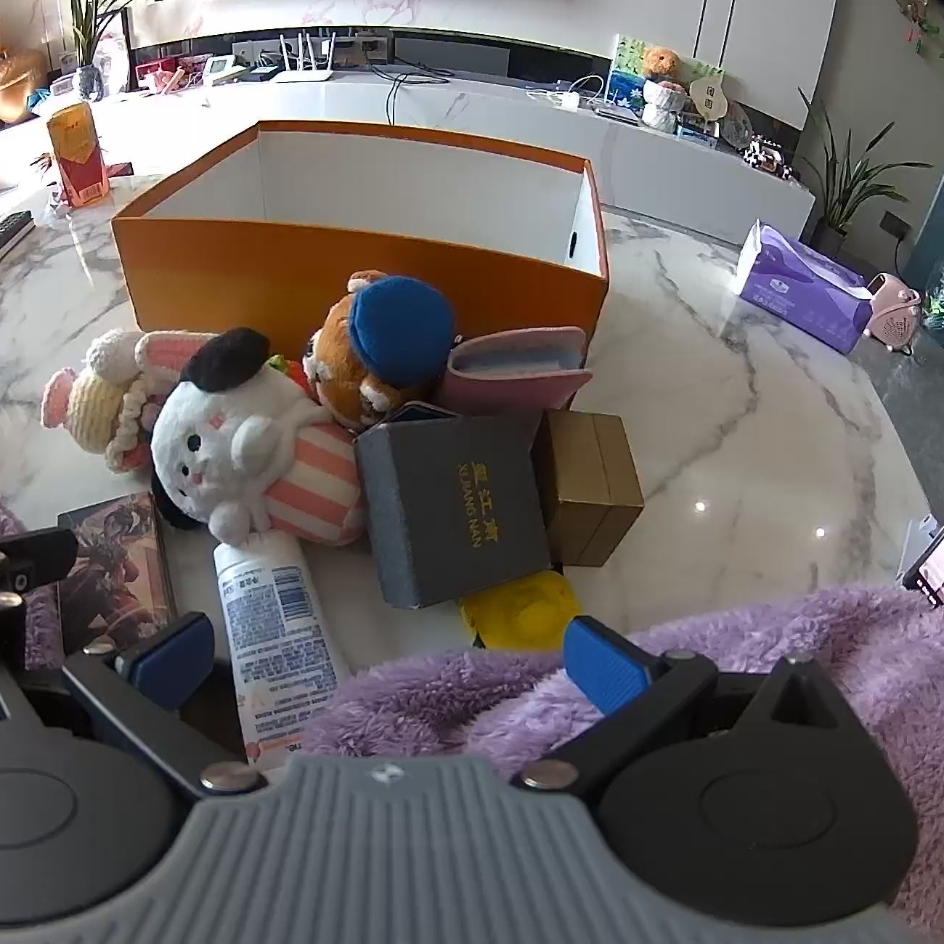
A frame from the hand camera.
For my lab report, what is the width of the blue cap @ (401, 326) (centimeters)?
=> I'd say 4.2 centimeters.
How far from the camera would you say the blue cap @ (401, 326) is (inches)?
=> About 8.0 inches.
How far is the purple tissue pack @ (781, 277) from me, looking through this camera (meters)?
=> About 0.414 meters from the camera.
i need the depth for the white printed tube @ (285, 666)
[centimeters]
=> Close to 21.2 centimeters.
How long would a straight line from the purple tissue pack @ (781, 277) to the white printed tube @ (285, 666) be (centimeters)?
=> Straight line: 56.0 centimeters.
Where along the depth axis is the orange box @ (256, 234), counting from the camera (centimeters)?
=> 25.7 centimeters or so.
